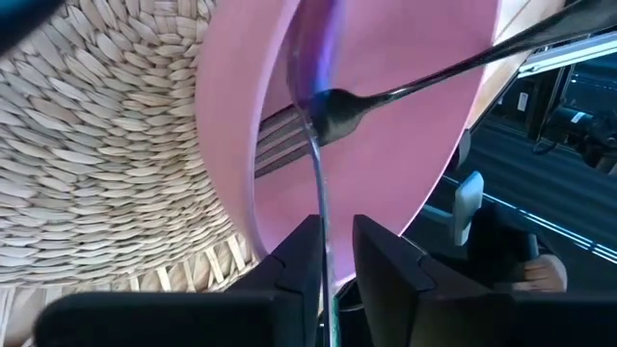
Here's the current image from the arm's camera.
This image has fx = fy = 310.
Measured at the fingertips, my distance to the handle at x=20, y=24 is 4.6 in.
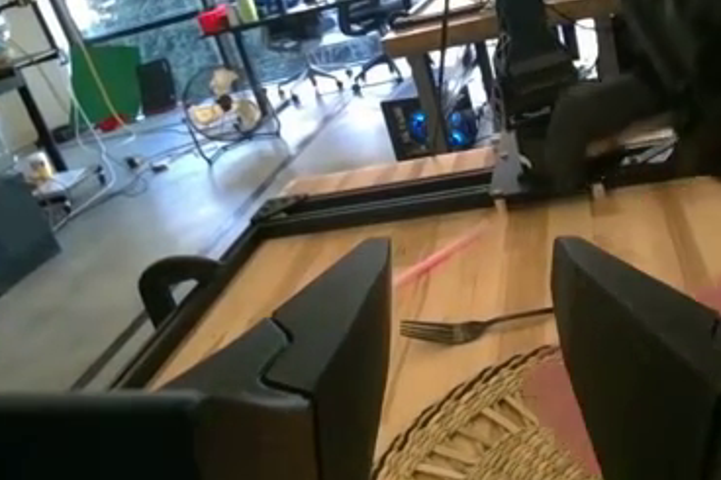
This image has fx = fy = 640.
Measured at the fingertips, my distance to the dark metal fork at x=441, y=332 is 17.2 in.
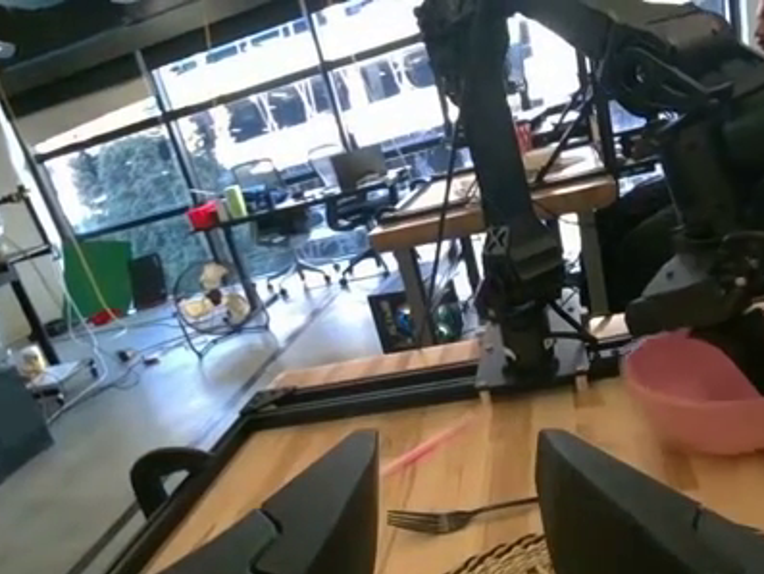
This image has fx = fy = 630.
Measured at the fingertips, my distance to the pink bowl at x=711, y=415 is 17.2 in.
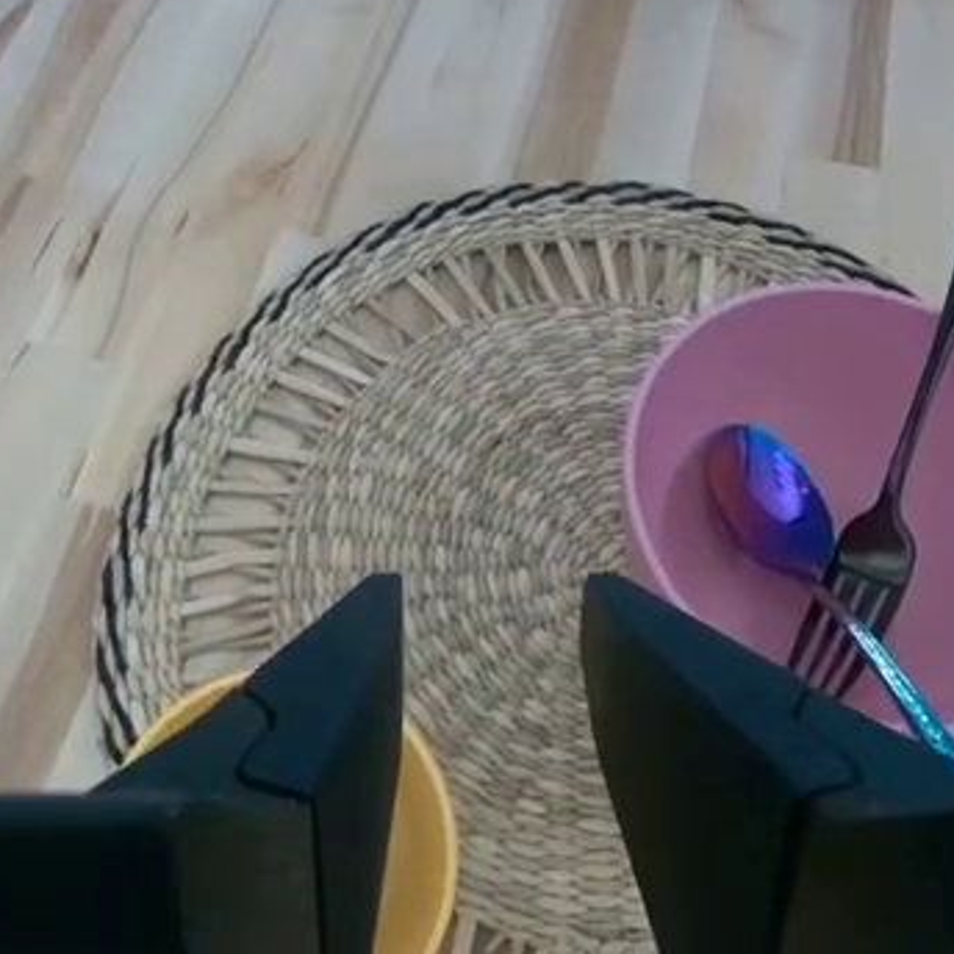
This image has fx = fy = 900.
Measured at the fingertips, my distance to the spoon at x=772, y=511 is 9.0 in.
